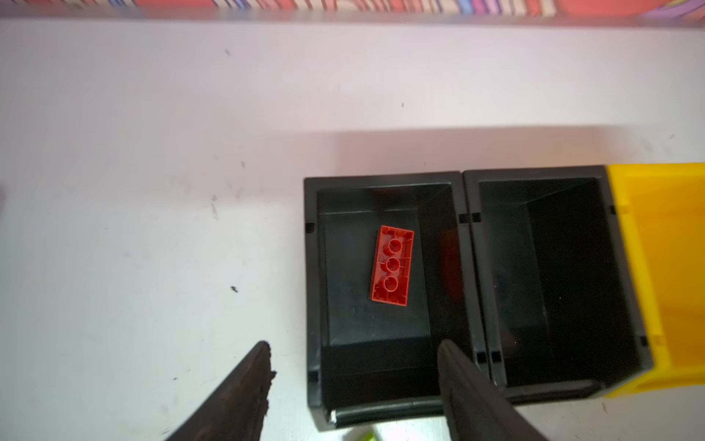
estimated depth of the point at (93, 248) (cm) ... 23.6
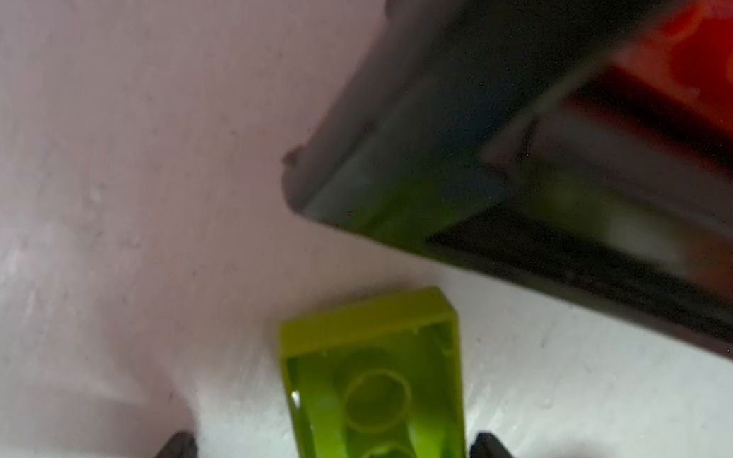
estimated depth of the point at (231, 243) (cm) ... 8.6
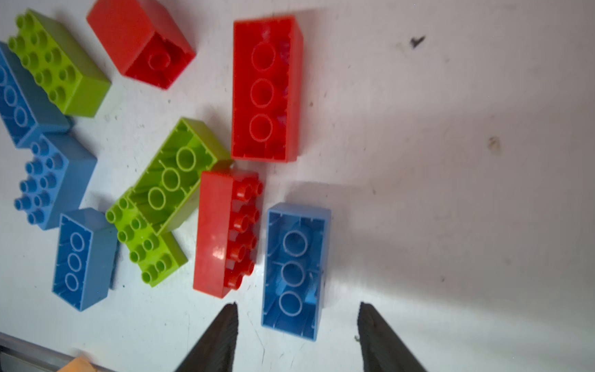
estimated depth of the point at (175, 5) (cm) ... 14.6
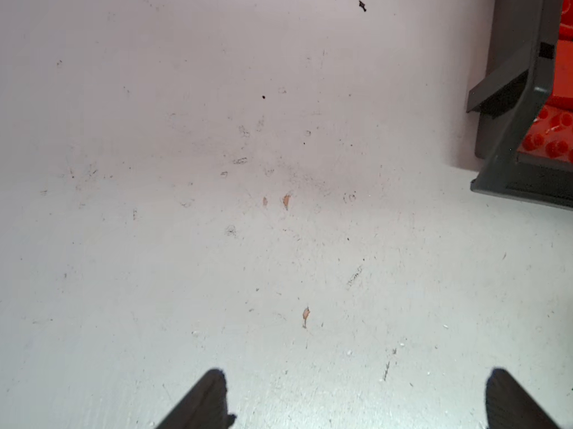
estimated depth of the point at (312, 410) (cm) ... 22.5
